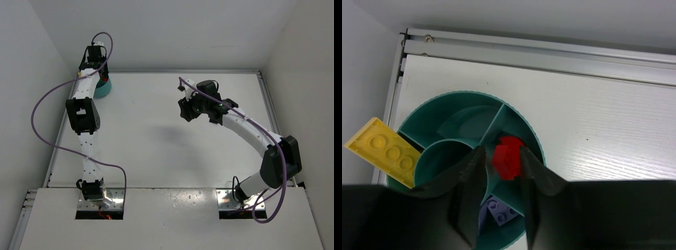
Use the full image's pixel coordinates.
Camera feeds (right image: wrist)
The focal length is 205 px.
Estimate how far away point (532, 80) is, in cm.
27.4
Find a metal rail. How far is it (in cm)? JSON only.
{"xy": [540, 52], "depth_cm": 29.0}
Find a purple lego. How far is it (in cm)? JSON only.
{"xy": [498, 209], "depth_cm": 22.1}
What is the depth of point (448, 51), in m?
0.306
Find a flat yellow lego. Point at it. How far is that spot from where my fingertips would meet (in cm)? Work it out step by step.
Where the fingertips would meet: at (501, 150), depth ≈ 14.9 cm
Flat yellow lego: at (384, 151), depth ≈ 17.8 cm
Ahead = object depth − fingertip depth = 17.8 − 14.9 = 2.9 cm
Right of the fingertips ≈ -10.5 cm
Down from the fingertips ≈ 0.4 cm
Straight-line distance = √(ahead² + right² + down²) = √(2.9² + (-10.5)² + 0.4²) = 10.9 cm
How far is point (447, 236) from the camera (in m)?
0.063
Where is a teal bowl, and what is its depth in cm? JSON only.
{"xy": [457, 96], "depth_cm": 19.8}
